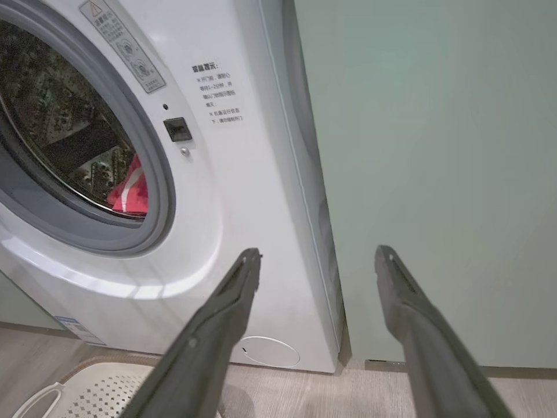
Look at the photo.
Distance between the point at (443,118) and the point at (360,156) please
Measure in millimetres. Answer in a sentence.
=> The point at (443,118) and the point at (360,156) are 70 millimeters apart.
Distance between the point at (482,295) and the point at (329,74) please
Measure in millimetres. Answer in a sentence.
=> The point at (482,295) and the point at (329,74) are 296 millimeters apart.
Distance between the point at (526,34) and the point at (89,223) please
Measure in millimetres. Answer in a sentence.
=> The point at (526,34) and the point at (89,223) are 582 millimeters apart.
